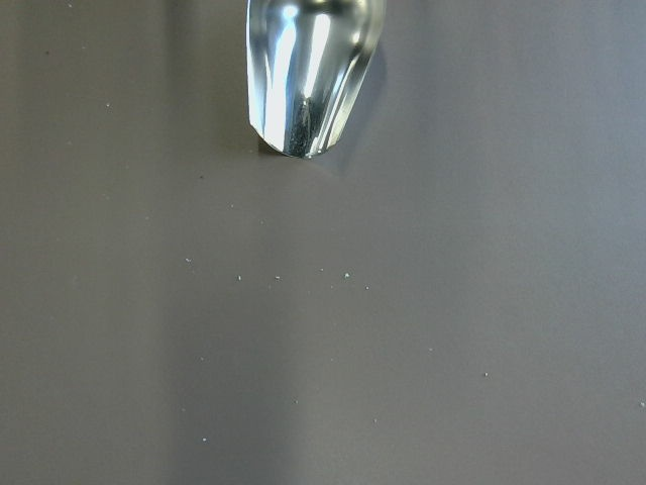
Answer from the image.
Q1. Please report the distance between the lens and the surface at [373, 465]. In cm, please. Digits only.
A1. 33.0

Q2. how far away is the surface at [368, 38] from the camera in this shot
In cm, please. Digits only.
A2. 32.5

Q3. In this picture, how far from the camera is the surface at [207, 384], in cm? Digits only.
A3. 34.4

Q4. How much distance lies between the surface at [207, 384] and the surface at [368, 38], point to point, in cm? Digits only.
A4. 27.3

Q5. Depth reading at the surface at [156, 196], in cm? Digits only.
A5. 36.0

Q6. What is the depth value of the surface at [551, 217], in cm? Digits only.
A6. 33.6

